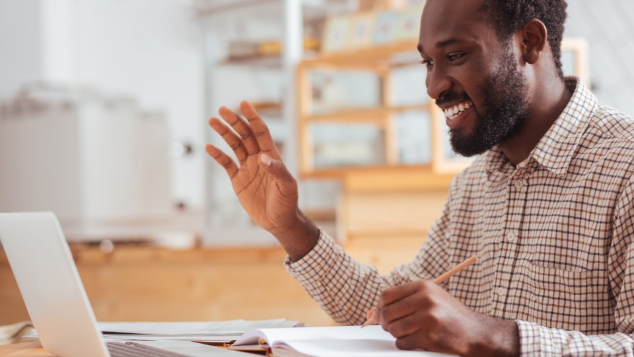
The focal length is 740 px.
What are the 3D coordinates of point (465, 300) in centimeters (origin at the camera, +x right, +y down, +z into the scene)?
(24, 20, 122)

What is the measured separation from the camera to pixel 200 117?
4406mm

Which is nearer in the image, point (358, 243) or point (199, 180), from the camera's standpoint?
point (358, 243)

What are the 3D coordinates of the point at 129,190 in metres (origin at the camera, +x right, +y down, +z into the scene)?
(-0.94, 0.06, 3.70)

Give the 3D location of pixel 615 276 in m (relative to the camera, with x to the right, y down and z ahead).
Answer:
(0.39, 0.13, 0.96)

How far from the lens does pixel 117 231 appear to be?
356 cm

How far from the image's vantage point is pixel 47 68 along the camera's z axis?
4328 millimetres

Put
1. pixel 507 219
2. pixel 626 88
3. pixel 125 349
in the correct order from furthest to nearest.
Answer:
pixel 626 88, pixel 507 219, pixel 125 349

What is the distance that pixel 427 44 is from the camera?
116 cm

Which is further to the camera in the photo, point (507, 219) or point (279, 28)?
point (279, 28)

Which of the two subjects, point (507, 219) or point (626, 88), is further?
point (626, 88)

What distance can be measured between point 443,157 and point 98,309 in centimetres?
173

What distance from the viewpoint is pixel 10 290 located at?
356 centimetres

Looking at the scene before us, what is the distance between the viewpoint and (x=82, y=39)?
4586mm

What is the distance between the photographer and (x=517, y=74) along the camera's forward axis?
113cm

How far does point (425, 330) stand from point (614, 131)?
1.56 feet

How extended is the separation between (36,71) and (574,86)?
3.76 m

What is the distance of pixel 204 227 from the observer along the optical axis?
344 centimetres

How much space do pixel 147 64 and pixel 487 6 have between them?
3585 millimetres

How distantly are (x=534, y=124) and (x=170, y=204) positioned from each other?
9.50 feet

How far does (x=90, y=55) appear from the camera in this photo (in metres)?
4.59

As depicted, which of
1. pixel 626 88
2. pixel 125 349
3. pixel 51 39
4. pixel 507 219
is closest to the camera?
pixel 125 349

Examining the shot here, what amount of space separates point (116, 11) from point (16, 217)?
13.2 feet
